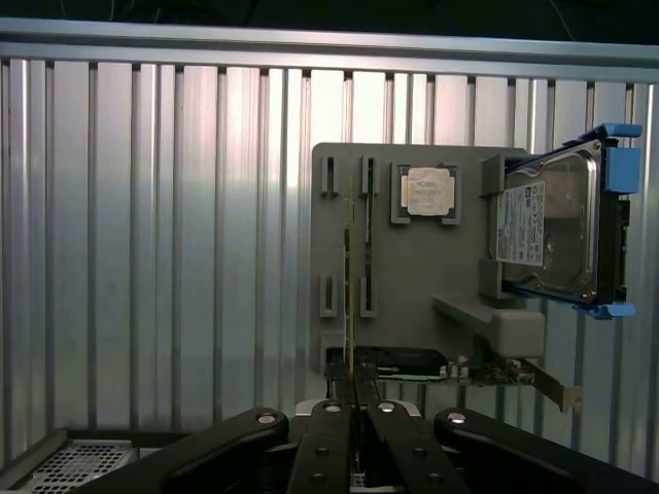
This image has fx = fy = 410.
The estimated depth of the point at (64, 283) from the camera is 37.7 cm.
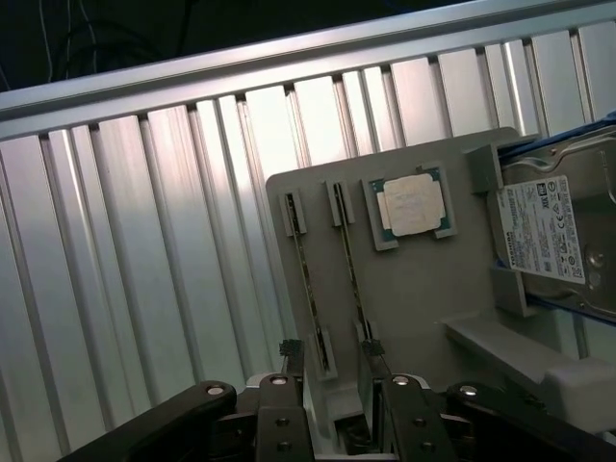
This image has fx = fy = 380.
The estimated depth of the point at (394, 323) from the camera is 30.0 cm.
